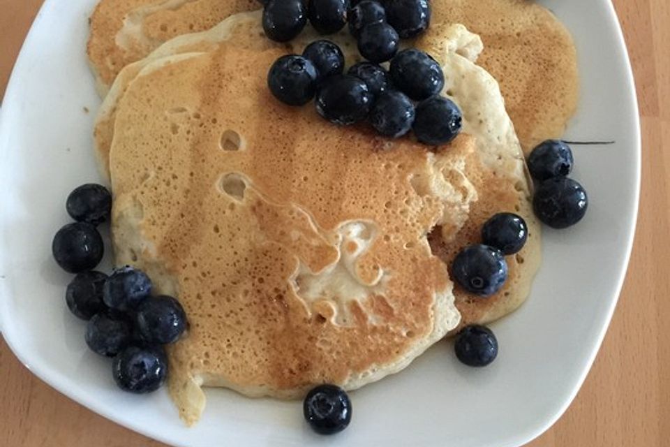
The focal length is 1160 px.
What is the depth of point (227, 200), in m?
0.360
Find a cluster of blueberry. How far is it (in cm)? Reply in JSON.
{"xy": [114, 299], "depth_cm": 34.8}
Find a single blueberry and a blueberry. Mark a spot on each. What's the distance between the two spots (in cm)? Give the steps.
Single blueberry: pixel (480, 269), depth ≈ 35.7 cm
Blueberry: pixel (343, 100), depth ≈ 35.3 cm
Difference across the image ≈ 6.7 cm
Depth difference = 35.7 − 35.3 = 0.4 cm
Distance = √(difference across the image² + depth difference²) = √(6.7² + 0.4²) = 6.7 cm
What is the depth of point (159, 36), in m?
0.390
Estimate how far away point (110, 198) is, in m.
0.372
